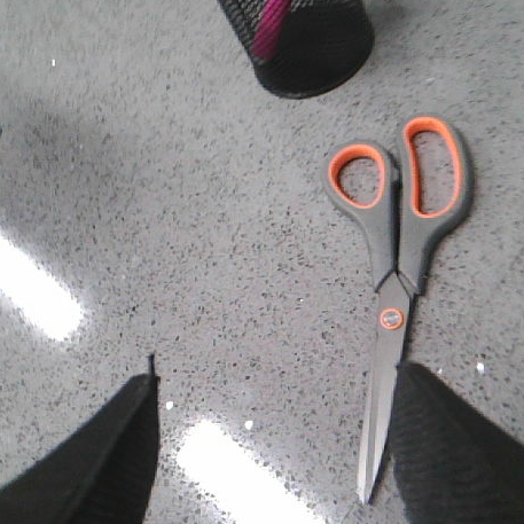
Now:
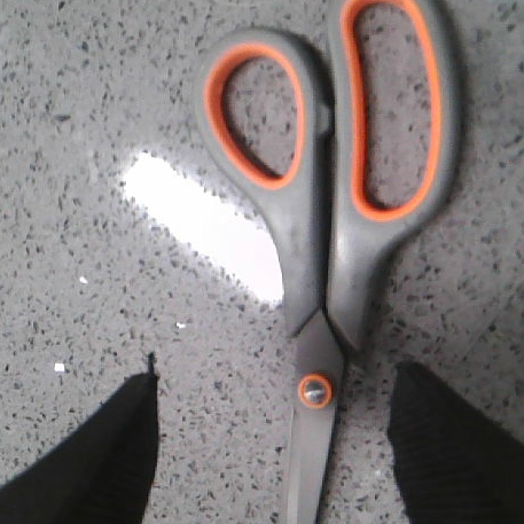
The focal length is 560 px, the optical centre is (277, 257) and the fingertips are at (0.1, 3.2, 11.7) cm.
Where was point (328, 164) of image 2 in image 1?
[398, 199]
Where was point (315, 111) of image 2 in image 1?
[390, 171]
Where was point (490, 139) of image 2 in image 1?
[489, 184]
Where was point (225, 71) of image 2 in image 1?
[339, 162]
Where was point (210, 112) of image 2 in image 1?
[330, 178]
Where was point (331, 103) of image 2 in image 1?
[399, 168]
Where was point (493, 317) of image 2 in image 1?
[503, 275]
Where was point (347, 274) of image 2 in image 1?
[410, 247]
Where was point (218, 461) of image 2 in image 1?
[321, 386]
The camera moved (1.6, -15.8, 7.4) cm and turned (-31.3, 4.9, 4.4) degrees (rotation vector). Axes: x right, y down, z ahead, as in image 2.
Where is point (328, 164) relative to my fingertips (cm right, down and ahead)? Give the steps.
In image 1: (398, 199)
Lens distortion: small
Without the rotation = (398, 199) rotated by (31.3, -4.9, -4.4) degrees = (352, -174)
Parallax in y = -174 - 164 = -338 px
Pixels from centre = -174 - 257 = -431 px
Depth = (focal length * move down - pixels from centre * move ahead) / parallax = (560 * (-15.8) - (-431) * 7.4) / (-338) = (-8848 - (-3189.4)) / (-338) = -5658.6 / (-338) = 16.7 cm
Right of the camera = (x - centre x) * depth / focal length = (328 - 277) * 16.7 / 560 = 1.5 cm
Down from the camera = (y - centre y) * depth / focal length = (164 - 257) * 16.7 / 560 = -2.8 cm
From the fingertips = (right, down, depth) - fingertips = (1.5, -2.8, 16.7) - (0.1, 3.2, 11.7) = (1.4, -6.0, 5.0) cm
Would the fingertips close on that exact spot? no
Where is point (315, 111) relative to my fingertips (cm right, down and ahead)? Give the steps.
In image 1: (390, 171)
Lens distortion: small
Without the rotation = (390, 171) rotated by (31.3, -4.9, -4.4) degrees = (342, -219)
Parallax in y = -219 - 111 = -330 px
Pixels from centre = -219 - 257 = -476 px
Depth = (focal length * move down - pixels from centre * move ahead) / parallax = (560 * (-15.8) - (-476) * 7.4) / (-330) = (-8848 - (-3522.4)) / (-330) = -5325.6 / (-330) = 16.1 cm
Right of the camera = (x - centre x) * depth / focal length = (315 - 277) * 16.1 / 560 = 1.1 cm
Down from the camera = (y - centre y) * depth / focal length = (111 - 257) * 16.1 / 560 = -4.2 cm
From the fingertips = (right, down, depth) - fingertips = (1.1, -4.2, 16.1) - (0.1, 3.2, 11.7) = (1.0, -7.4, 4.4) cm
Would the fingertips close on that exact spot? no
